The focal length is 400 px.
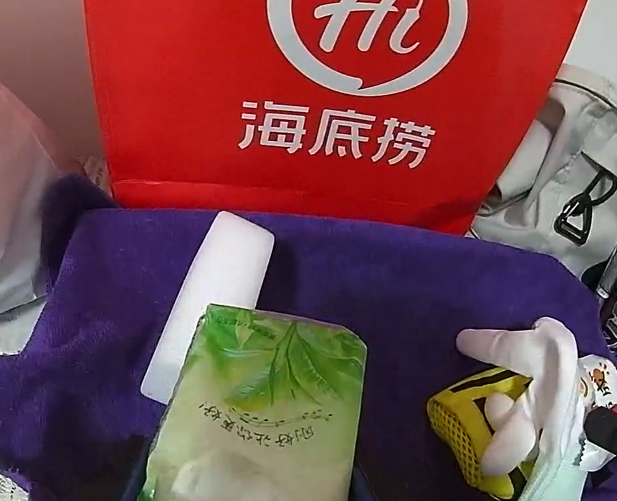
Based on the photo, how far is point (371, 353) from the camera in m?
0.21

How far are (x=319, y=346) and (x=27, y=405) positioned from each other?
0.11 m

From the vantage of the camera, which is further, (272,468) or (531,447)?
(531,447)

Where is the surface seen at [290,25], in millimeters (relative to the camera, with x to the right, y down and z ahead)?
(-3, -93, 146)

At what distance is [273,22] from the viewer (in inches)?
5.69

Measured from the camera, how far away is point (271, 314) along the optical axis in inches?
4.95

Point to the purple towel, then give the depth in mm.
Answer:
[383,307], 233 mm

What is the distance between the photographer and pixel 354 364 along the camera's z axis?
0.379 ft

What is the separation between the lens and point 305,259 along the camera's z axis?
0.23 metres

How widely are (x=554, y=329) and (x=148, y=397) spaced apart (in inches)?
7.77

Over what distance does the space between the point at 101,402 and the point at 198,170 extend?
4.72 inches

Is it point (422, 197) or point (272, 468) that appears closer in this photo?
point (272, 468)

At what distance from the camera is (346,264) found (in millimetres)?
232

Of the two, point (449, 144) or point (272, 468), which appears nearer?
point (272, 468)

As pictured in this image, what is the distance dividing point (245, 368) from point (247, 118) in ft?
0.38

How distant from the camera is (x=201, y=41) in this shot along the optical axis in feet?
0.48

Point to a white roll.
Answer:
(210, 295)

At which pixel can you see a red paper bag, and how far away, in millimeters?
(337,45), 156 millimeters

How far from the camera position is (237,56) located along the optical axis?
0.504 ft

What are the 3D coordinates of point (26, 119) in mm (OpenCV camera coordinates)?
(-132, -74, 158)
